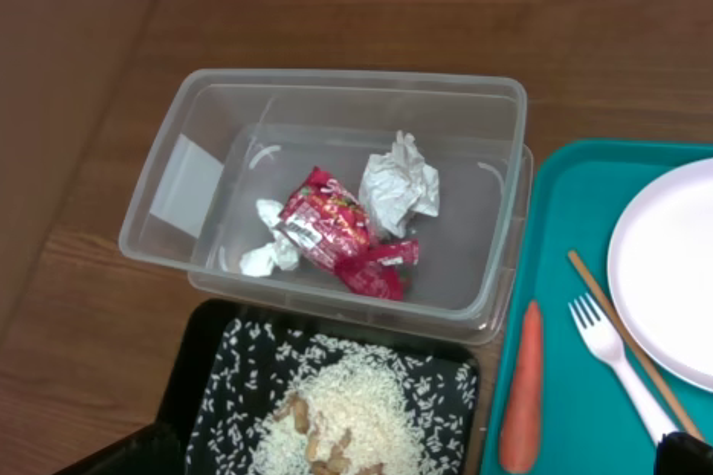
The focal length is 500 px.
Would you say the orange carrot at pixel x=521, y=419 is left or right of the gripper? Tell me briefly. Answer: Should be right.
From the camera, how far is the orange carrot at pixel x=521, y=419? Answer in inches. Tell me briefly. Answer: 14.3 in or so.
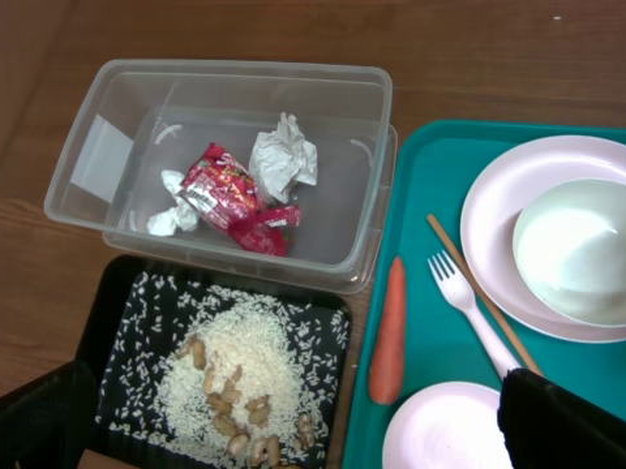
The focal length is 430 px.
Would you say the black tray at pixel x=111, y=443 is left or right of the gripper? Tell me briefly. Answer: Should be left.
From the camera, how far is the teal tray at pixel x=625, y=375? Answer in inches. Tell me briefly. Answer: 13.2 in or so.
